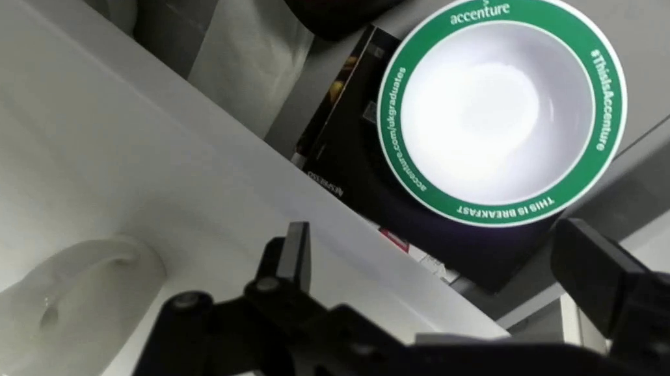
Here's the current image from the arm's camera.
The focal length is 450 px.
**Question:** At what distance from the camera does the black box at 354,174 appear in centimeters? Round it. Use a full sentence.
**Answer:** Seen from the camera, the black box at 354,174 lies at a depth of 40 cm.

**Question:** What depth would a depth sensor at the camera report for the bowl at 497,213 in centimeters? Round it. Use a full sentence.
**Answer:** Relative to the camera, the bowl at 497,213 sits at a depth of 33 cm.

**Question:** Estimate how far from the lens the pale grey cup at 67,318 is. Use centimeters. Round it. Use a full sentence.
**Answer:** Looking through the camera, the pale grey cup at 67,318 is about 22 cm away.

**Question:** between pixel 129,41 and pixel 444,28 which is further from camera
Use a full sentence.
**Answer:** Of the pair pixel 129,41 and pixel 444,28, the one farther out is pixel 444,28.

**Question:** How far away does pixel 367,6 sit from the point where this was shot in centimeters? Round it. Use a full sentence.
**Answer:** The camera sees pixel 367,6 at a depth of 29 cm.

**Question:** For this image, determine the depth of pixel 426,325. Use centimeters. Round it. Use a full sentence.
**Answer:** Pixel 426,325 lies at roughly 24 cm from the camera.

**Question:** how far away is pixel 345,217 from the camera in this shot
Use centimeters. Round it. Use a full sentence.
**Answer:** Pixel 345,217 appears at a camera distance of 25 cm.

